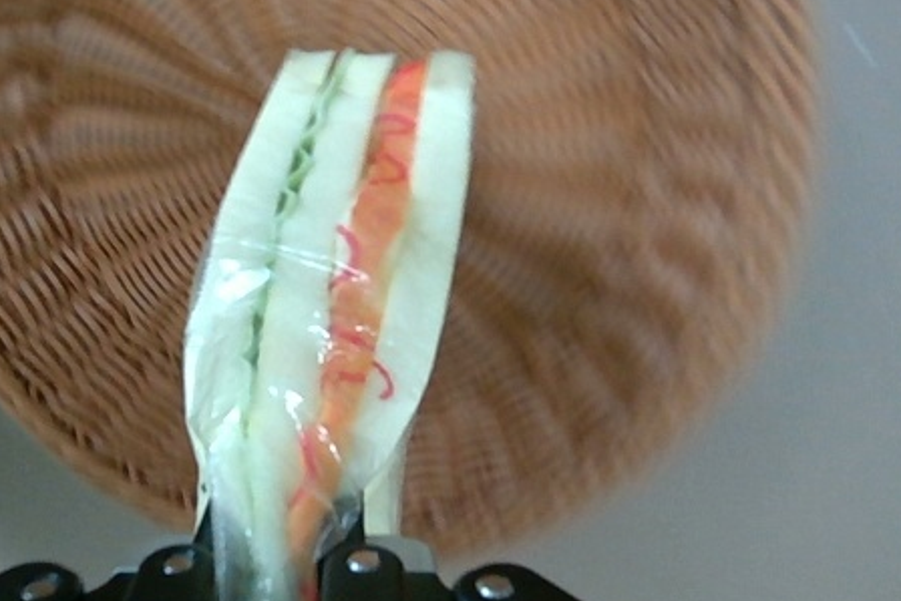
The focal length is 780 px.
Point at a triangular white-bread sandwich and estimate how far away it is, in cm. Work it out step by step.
Location: (318, 310)
Edge pixels: (186, 350), (417, 404)
Size in pixels = sqrt((417 - 186)^2 + (404 - 350)^2) = 237 px
Real size: about 4.6 cm
Distance = focal length * real size / size in pixels = 780 * 4.6 / 237 = 15.1 cm
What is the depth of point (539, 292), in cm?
28.3
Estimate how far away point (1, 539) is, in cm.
36.7
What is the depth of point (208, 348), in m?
0.150
